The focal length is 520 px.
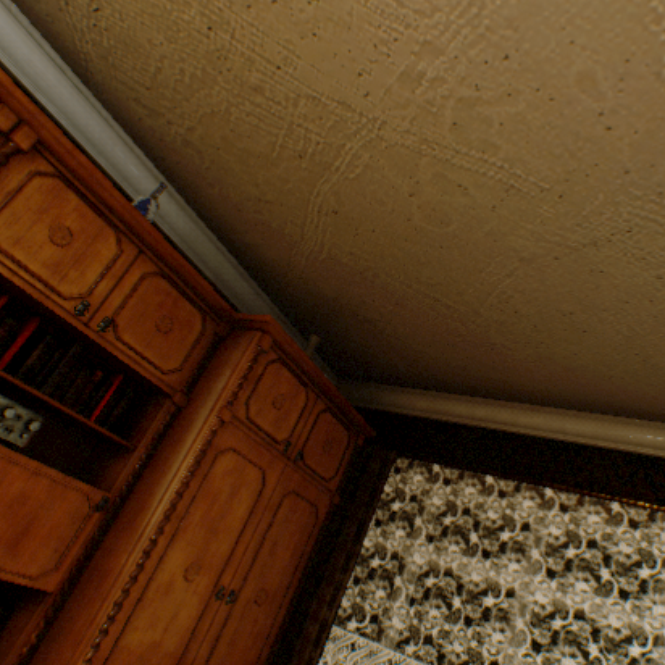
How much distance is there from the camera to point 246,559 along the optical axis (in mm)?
3030

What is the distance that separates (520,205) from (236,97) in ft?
4.76

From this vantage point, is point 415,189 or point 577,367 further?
point 577,367

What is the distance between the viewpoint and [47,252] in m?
2.37

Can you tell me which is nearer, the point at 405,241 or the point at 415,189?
the point at 415,189

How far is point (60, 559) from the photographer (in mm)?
2471

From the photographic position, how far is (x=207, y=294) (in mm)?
2977

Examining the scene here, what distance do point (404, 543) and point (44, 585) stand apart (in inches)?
96.6

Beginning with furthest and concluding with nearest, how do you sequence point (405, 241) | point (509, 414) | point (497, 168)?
point (509, 414)
point (405, 241)
point (497, 168)

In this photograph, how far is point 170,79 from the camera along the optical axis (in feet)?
8.88

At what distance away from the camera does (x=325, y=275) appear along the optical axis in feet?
11.8

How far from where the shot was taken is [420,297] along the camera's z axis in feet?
10.9

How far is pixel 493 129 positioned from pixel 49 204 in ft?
6.18

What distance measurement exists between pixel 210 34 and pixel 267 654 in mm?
3408

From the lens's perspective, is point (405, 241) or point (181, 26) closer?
point (181, 26)

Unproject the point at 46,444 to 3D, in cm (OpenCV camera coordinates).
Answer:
(-140, 57, 276)

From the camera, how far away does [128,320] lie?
267cm

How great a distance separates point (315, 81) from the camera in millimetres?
2322

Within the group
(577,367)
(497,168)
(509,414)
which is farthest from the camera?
(509,414)

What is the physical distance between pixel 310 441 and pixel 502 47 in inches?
97.8

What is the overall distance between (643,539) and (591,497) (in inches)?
16.1

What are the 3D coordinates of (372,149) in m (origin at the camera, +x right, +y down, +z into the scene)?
(0.20, -0.86, 2.49)

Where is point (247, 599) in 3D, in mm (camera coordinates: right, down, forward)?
(-481, 1580, 3058)
